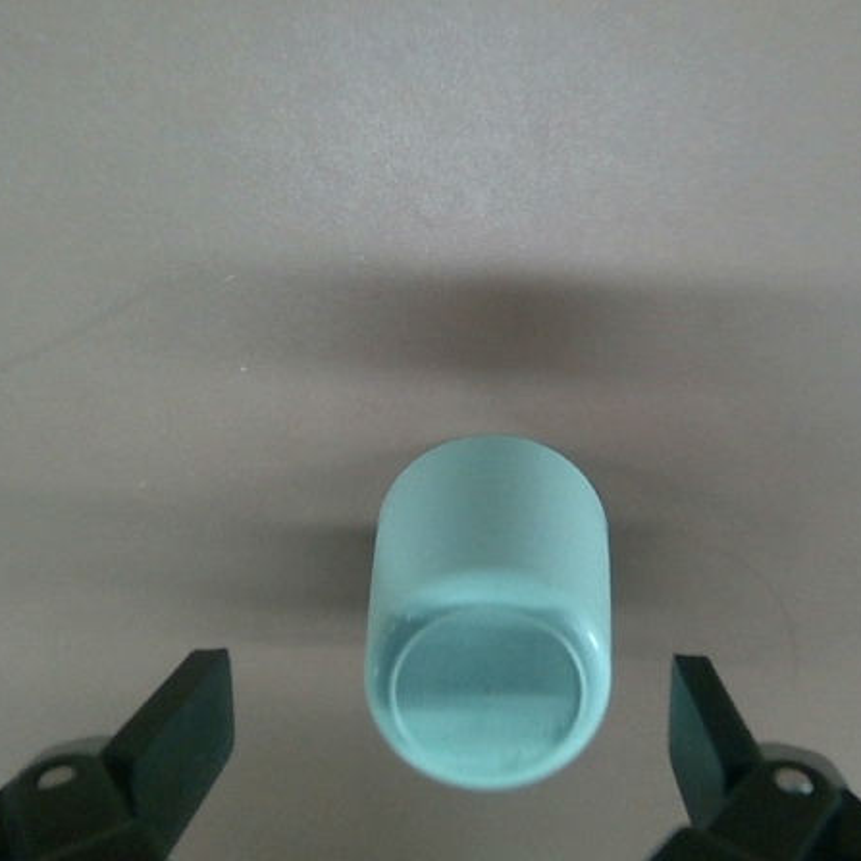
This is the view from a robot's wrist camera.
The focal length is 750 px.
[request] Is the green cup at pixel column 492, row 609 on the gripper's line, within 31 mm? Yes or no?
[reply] yes
